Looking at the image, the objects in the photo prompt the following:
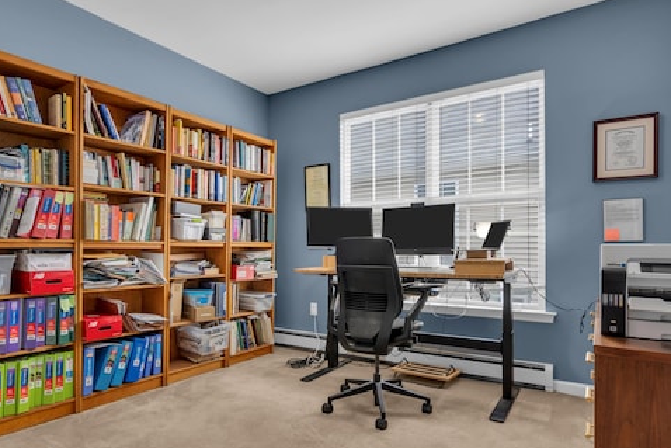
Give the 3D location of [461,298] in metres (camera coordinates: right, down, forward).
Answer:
(1.05, 0.63, 3.56)

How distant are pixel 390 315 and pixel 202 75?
9.52 ft

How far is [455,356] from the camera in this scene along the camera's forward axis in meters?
3.46

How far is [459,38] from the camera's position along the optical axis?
359cm

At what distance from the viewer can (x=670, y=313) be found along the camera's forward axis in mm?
1569

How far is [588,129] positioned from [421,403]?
224cm

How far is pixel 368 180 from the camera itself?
410 cm

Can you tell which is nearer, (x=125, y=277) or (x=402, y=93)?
(x=125, y=277)

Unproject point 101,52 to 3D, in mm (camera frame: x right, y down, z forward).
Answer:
(-1741, -1265, 3200)

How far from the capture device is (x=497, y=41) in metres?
3.49

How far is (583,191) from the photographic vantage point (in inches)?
121

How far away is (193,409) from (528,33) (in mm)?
3639

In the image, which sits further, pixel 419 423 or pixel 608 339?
pixel 419 423

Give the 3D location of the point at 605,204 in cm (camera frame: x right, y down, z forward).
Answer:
(185, -13, 298)

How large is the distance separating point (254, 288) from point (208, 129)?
1609 millimetres

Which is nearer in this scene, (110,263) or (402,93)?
(110,263)

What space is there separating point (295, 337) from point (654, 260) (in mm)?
3372

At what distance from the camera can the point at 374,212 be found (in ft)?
13.3

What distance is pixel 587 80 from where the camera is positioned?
3119 mm

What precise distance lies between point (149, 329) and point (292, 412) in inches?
48.7

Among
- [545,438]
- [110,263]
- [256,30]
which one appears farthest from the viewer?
[256,30]

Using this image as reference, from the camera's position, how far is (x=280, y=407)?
2.71 metres

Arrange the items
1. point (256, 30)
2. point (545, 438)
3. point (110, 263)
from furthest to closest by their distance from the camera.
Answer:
point (256, 30), point (110, 263), point (545, 438)
